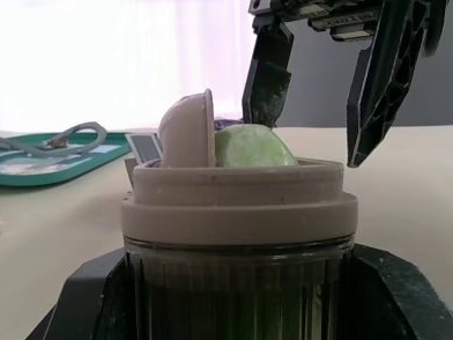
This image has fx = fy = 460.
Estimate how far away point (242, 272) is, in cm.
7.1
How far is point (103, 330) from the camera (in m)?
0.068
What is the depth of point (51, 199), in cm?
42.0
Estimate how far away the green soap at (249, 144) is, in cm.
9.3
